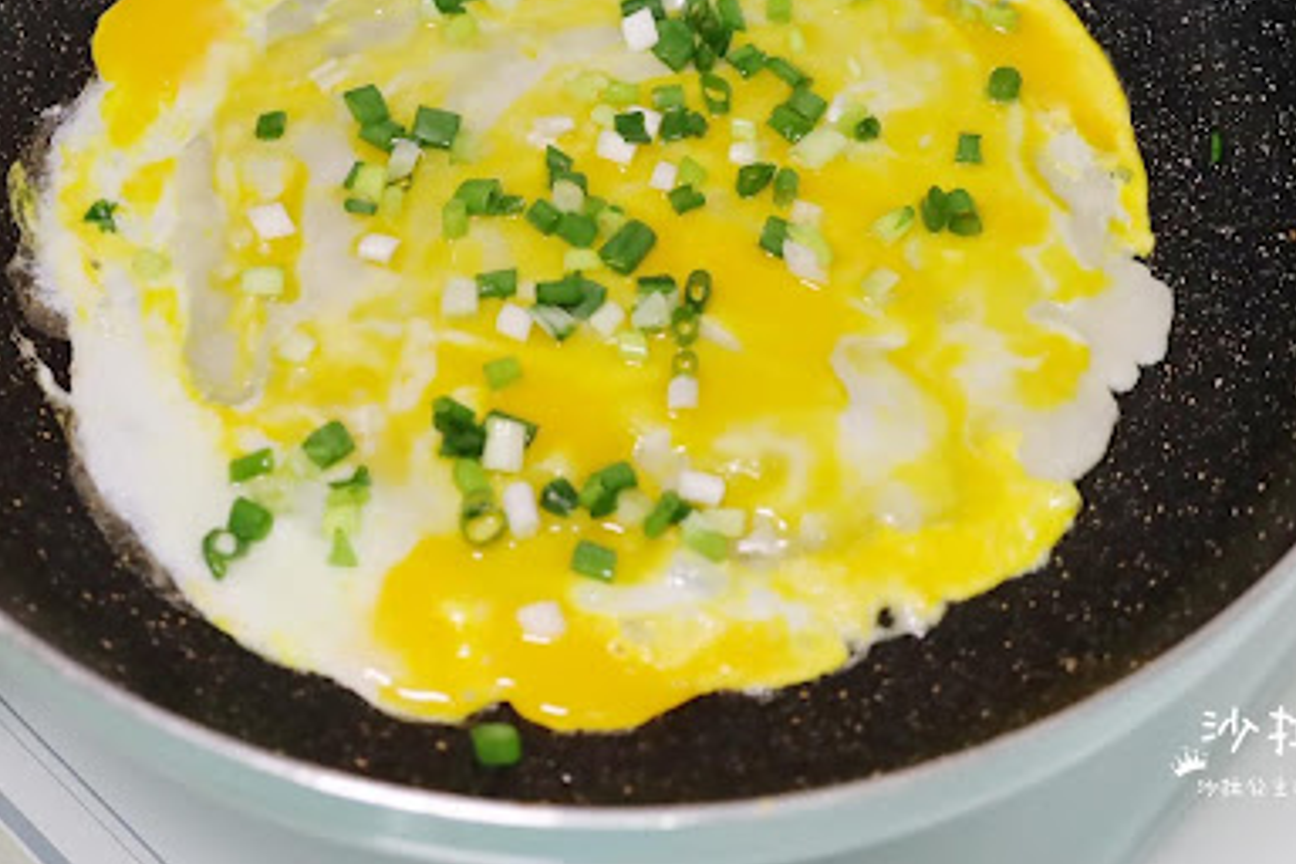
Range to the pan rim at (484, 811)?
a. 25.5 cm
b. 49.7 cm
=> b
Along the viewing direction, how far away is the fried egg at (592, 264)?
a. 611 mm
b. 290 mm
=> a
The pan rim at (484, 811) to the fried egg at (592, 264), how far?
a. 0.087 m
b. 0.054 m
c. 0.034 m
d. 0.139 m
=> d
